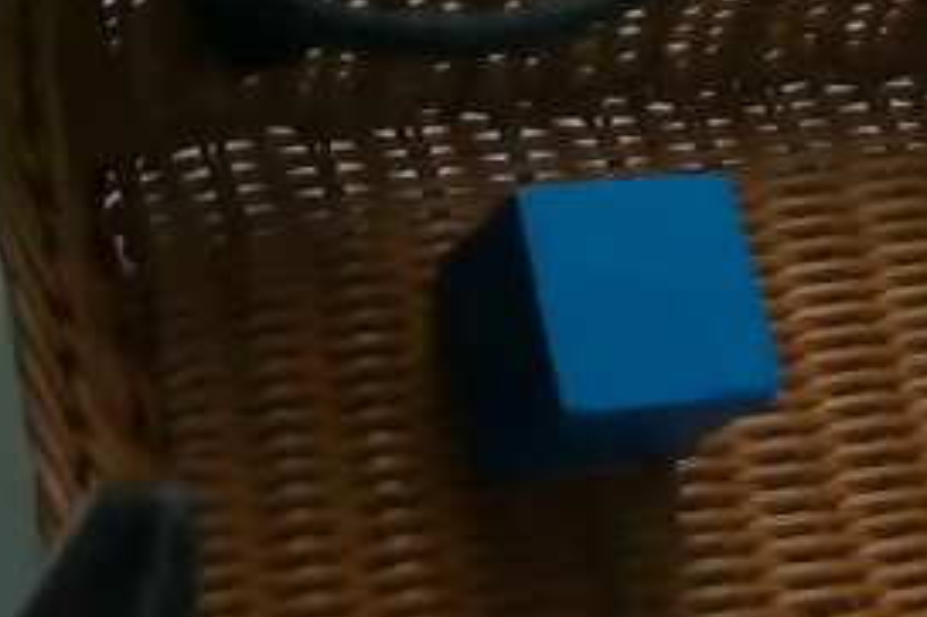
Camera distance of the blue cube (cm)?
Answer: ~44.0 centimeters
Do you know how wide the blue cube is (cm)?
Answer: ~7.6 centimeters
